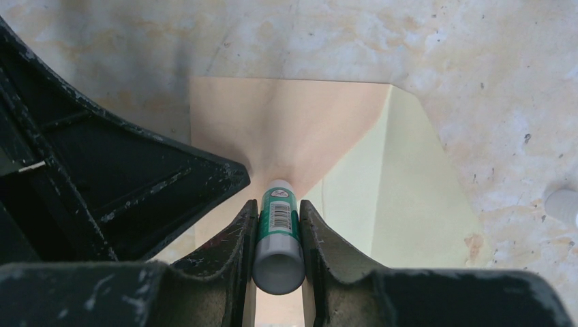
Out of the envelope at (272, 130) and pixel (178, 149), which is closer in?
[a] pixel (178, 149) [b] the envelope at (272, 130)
a
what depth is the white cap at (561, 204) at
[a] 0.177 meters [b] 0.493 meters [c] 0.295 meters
a
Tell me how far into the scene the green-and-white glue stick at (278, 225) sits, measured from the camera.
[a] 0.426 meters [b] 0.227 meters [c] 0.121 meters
c
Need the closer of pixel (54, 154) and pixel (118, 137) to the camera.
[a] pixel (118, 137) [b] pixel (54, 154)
b
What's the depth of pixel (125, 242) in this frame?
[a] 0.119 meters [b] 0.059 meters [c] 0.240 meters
a
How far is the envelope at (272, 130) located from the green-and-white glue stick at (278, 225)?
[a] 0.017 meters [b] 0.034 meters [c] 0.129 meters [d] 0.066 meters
d
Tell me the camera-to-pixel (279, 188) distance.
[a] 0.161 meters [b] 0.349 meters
a
